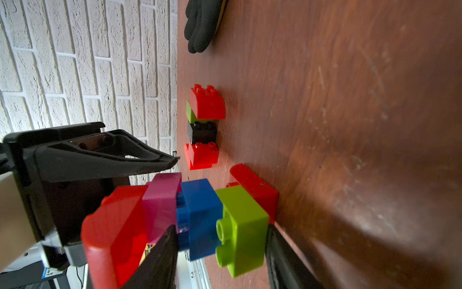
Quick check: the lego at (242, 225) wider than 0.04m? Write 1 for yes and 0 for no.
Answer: 0
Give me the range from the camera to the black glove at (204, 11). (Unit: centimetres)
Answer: 15.7cm
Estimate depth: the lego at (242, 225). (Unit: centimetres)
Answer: 7.7cm
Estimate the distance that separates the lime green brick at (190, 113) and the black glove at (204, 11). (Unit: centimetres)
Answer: 9.8cm
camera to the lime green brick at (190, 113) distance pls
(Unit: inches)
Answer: 7.9in
